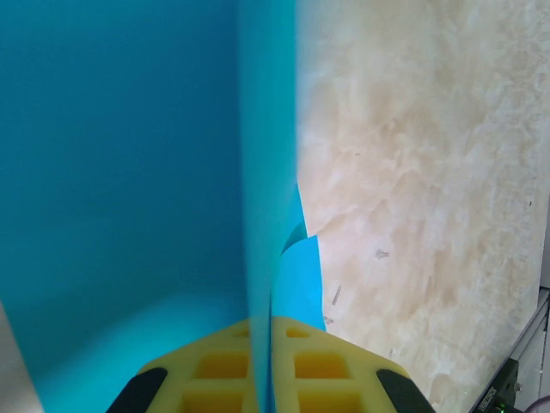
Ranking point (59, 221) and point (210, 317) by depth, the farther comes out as point (210, 317).
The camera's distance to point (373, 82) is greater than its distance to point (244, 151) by 0.045 metres.
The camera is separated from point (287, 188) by 0.135 metres.
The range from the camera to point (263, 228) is 0.130 metres.
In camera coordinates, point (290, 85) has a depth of 0.130 metres.
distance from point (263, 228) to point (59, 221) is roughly 0.068 metres
